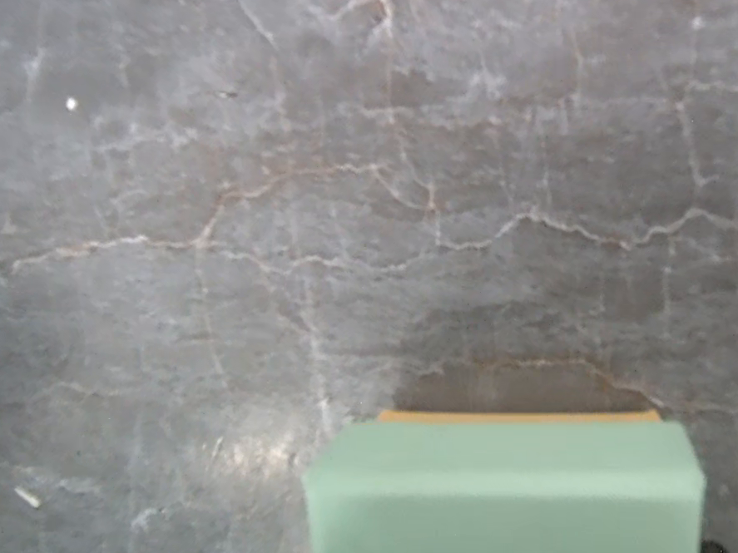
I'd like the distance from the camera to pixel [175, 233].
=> 4.4 in.
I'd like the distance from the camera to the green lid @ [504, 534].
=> 2.7 in.
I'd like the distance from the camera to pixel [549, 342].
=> 3.6 in.
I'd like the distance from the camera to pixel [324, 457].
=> 3.2 in.
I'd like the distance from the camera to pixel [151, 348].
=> 4.6 in.
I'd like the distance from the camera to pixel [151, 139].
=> 4.4 in.
